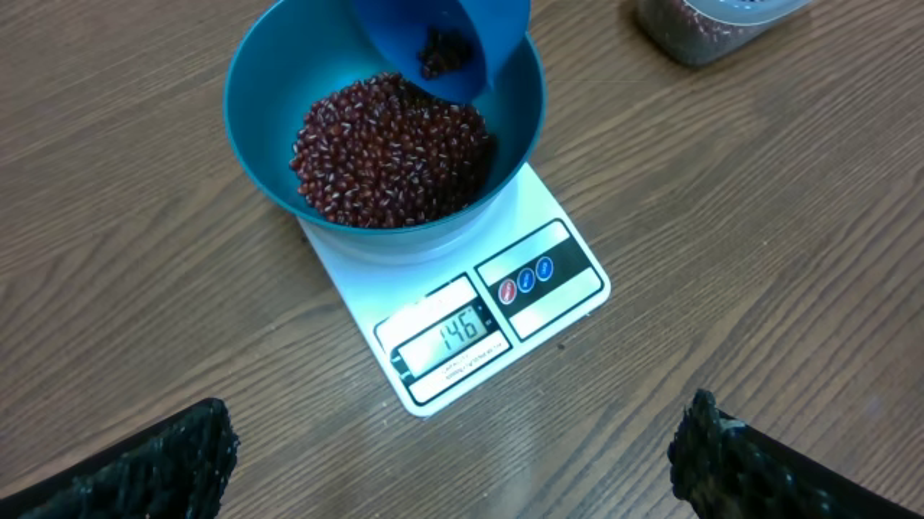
Input: offset fingertips→the blue bowl at (x=306, y=51), gripper frame, all three axes
No need to be exact. Spell it out.
Output: Left ten centimetres / up six centimetres / forward twenty-four centimetres.
Input: Give me the fingertip distance to the white scale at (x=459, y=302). No need to be exact. Spell it out.
Output: Twenty centimetres.
